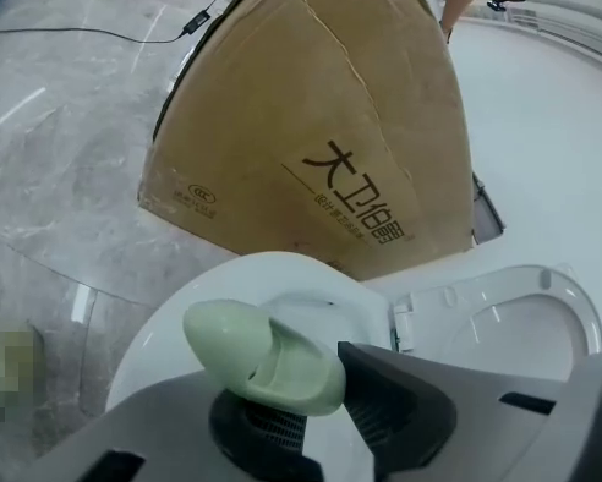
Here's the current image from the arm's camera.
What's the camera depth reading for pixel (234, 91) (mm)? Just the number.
213

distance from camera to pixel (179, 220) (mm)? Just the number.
446

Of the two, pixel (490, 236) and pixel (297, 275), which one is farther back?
pixel (490, 236)

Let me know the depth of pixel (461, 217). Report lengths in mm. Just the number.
367

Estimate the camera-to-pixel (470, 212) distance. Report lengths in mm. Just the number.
350

